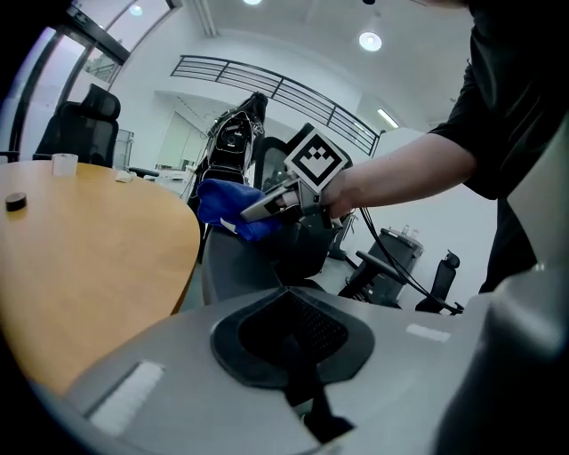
1. What's the length of the vector from the spot at (173, 149) to the cloth at (227, 206) in cm? Return JSON.
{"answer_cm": 587}
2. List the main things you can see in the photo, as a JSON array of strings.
["wooden table", "office chairs", "blue cloth", "hand-held gripper with a black and white marker", "person's arm", "railing", "ceiling lights", "roll of tape", "white cup-like object"]
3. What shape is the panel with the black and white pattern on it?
Square, tilted like a diamond
4. Looking at this photo, is the spot at (348, 240) or the spot at (216, 215) farther from where the picture was taken? Return JSON.
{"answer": "spot at (348, 240)"}
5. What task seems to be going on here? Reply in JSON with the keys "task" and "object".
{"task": "handling a piece of fabric with a hand-held gripper", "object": "blue cloth"}
